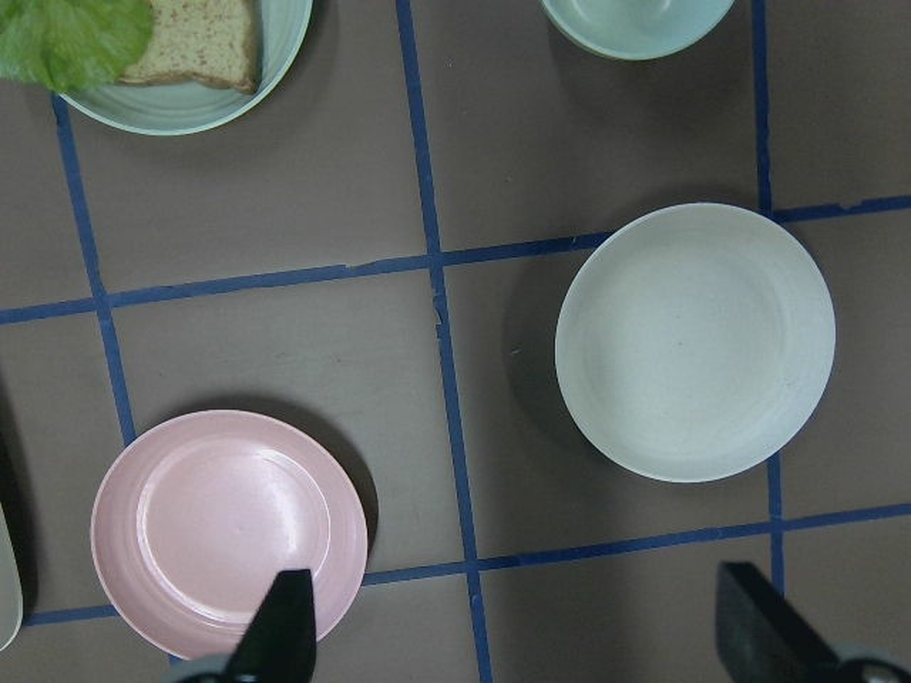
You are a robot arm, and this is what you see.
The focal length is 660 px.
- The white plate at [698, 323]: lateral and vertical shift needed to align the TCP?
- 0.161 m right and 0.035 m up, then it's aligned.
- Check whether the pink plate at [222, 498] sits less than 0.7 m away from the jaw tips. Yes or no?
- yes
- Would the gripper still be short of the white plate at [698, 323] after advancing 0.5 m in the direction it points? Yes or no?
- no
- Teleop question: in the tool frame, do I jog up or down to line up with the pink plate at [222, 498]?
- In the gripper's own frame, the vertical direction toward the pink plate at [222, 498] is down.
